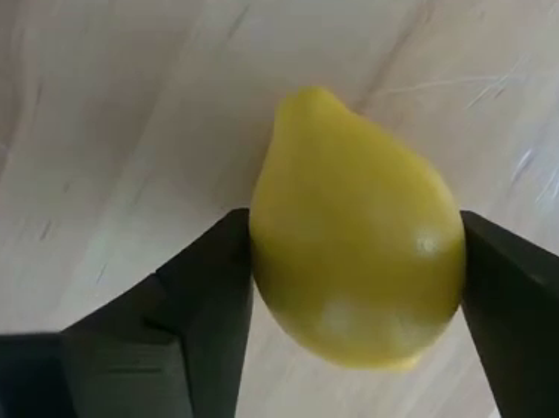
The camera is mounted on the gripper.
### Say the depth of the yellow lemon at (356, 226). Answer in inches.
3.3

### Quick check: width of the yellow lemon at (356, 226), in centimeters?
4.4

